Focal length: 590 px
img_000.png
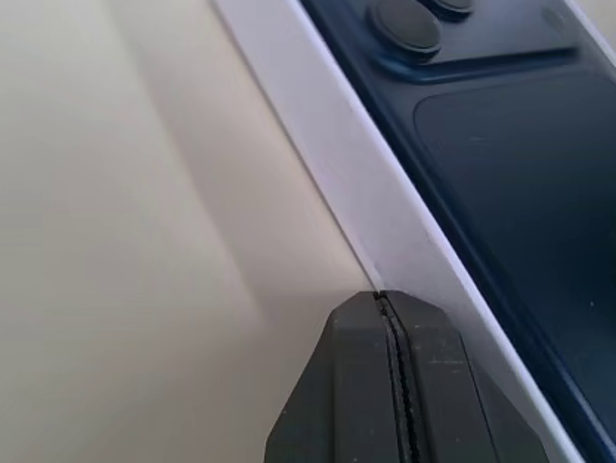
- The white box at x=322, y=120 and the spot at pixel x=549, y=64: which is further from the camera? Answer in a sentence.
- The spot at pixel x=549, y=64 lies farther out.
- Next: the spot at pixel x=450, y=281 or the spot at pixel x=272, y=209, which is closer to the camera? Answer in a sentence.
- The spot at pixel x=450, y=281 is the nearer one.
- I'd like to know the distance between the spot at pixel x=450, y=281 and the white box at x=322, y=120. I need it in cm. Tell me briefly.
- Best guess: 3.9 cm.
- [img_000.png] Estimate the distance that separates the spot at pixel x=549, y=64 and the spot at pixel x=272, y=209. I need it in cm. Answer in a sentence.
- My estimate is 7.4 cm.
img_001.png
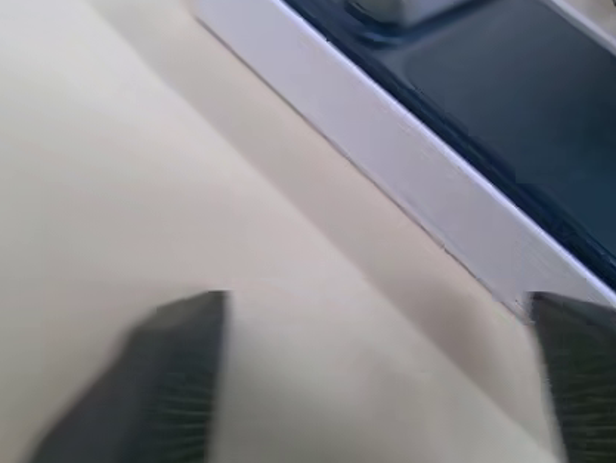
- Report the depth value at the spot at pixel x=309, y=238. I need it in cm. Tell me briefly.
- About 12.3 cm.
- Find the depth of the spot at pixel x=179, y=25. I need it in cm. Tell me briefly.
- Looks like 15.0 cm.
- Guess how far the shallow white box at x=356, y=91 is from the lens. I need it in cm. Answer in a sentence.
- It's about 12.4 cm away.
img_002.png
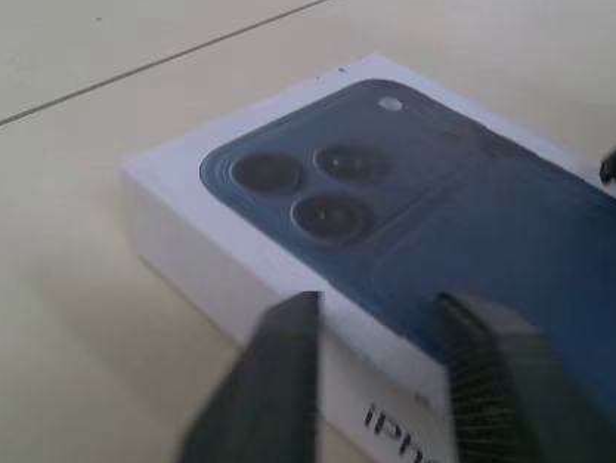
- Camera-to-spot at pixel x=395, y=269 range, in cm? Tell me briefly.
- 11.6 cm or so.
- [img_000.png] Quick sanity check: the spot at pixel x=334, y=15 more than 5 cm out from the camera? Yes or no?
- yes
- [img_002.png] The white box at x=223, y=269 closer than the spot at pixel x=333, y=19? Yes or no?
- yes
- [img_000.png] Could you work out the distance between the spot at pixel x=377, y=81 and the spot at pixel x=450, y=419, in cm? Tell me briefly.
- Looks like 6.4 cm.
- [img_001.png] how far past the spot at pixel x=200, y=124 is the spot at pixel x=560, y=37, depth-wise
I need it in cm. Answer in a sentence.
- It's 2.2 cm farther away.
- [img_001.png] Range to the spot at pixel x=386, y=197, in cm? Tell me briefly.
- About 13.6 cm.
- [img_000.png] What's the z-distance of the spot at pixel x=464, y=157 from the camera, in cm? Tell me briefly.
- About 10.3 cm from the camera.
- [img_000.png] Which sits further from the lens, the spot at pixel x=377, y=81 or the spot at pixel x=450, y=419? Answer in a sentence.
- My answer is the spot at pixel x=377, y=81.
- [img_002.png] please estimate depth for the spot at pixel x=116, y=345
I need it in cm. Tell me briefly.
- Depth: 14.0 cm.
